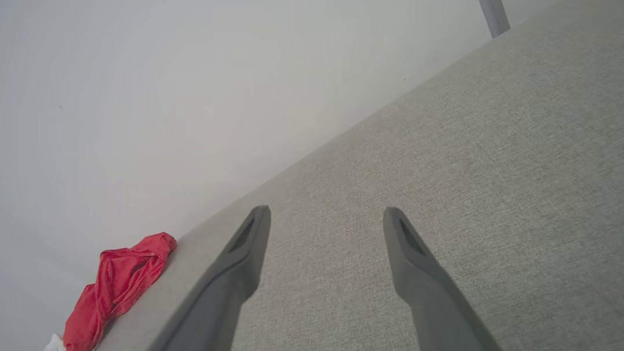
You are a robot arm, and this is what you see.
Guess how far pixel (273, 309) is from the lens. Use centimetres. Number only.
25.6

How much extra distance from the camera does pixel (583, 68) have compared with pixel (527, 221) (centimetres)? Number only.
4.5

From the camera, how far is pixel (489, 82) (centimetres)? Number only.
27.7

